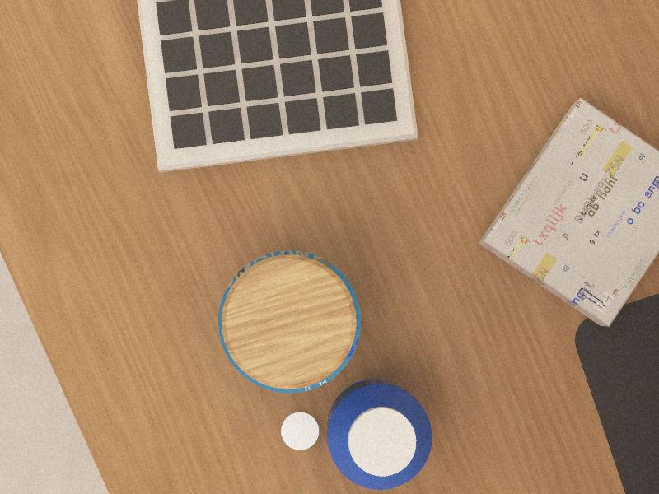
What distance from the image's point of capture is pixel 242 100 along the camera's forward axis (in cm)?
84.3

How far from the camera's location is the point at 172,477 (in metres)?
0.85

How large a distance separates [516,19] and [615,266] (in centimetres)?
13.6

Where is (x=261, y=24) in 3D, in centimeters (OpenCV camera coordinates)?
(-3.4, -11.1, 84.4)

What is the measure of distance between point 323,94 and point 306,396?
0.496 ft

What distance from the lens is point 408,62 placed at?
0.85m

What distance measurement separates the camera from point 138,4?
33.29 inches

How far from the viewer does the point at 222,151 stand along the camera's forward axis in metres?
0.84

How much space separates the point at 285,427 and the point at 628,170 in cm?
21.2

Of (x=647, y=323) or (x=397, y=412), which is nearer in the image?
(x=397, y=412)

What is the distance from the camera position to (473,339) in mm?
853

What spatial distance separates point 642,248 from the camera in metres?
0.83

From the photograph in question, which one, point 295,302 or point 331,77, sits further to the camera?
point 331,77

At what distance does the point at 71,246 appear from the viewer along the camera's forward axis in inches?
33.60

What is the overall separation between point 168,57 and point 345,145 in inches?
3.85

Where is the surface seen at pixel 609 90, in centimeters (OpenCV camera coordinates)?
(14.1, -7.9, 85.8)

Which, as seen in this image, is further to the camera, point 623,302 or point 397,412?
point 623,302

